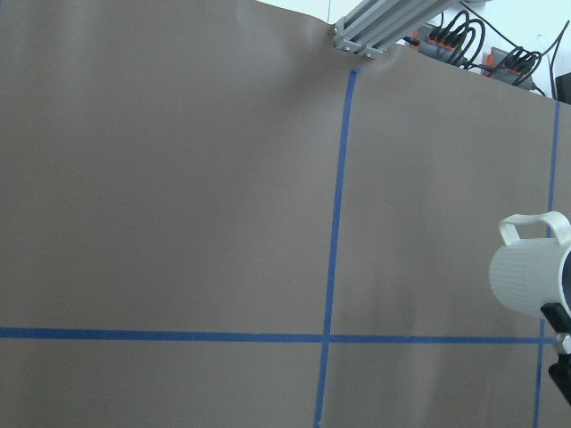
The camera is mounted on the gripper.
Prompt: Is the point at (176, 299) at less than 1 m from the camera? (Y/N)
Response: Y

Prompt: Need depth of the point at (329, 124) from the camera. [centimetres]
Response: 53.3 cm

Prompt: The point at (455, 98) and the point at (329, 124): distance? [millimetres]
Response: 217 mm

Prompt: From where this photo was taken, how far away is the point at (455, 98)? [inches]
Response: 24.1 in

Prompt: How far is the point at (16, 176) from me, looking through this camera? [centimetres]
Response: 40.2 cm

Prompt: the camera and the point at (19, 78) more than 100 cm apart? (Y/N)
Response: N

